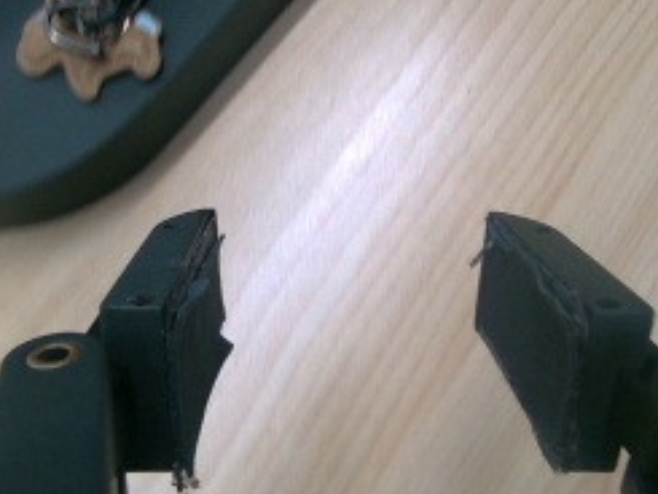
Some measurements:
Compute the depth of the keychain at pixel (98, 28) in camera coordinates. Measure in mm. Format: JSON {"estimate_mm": 225}
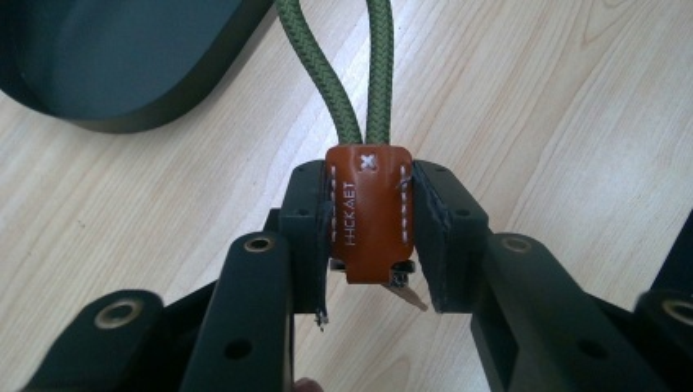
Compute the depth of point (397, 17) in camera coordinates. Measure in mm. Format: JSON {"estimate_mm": 225}
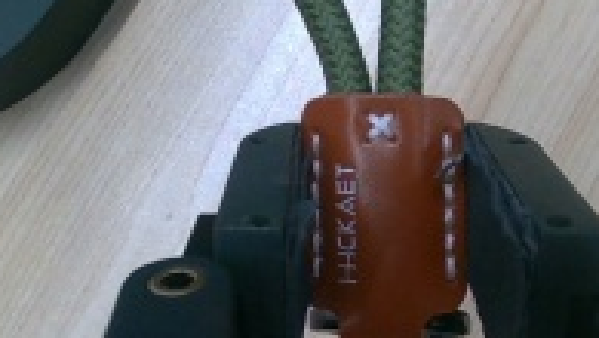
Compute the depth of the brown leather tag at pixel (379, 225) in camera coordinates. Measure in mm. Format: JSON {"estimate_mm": 97}
